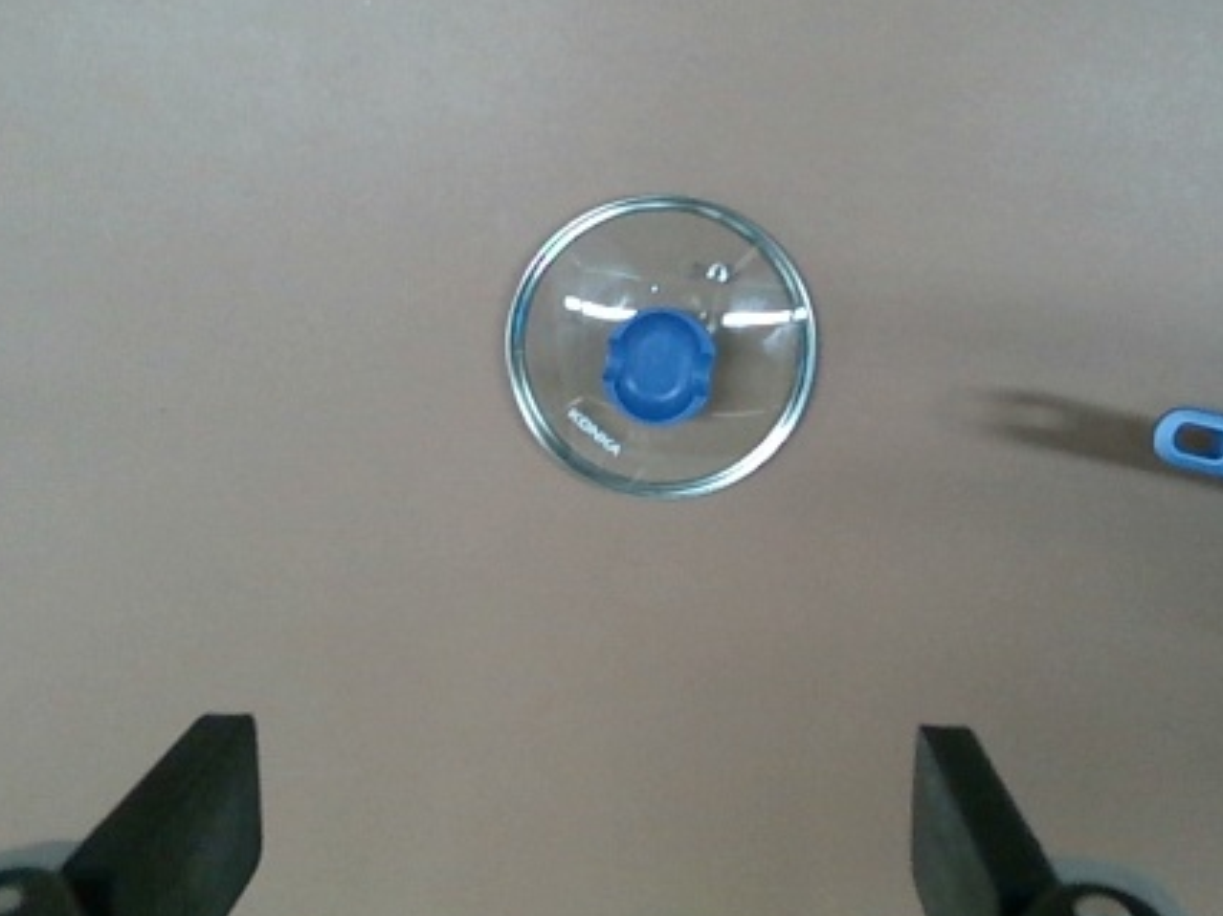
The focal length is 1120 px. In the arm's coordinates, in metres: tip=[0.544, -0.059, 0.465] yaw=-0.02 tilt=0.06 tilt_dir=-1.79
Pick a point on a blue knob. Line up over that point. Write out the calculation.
Blue knob: at (658, 368)
Where the gripper would land: (647, 373)
Offset right in the picture ≈ 0.007 m
Offset up in the picture ≈ 0.003 m
Picture right, in the arm's axes = (cos(yaw), sin(yaw)) = (cos(-0.02), sin(-0.02)) = (1.000, -0.020)
Picture up, in the arm's axes = (-sin(yaw), cos(yaw)) = (0.020, 1.000)
Move = offset right × picture right + offset up × picture up = 0.007 × (1.000, -0.020) + 0.003 × (0.020, 1.000) = (0.007, 0.003) m
New position = tip + move = (0.544, -0.059) + (0.007, 0.003) = (0.551, -0.056) m
Length of the move = √(0.007² + 0.003²) = 0.008 m
Lined up before the move (within 0.02 m)? 0.008 < 0.02, so yes
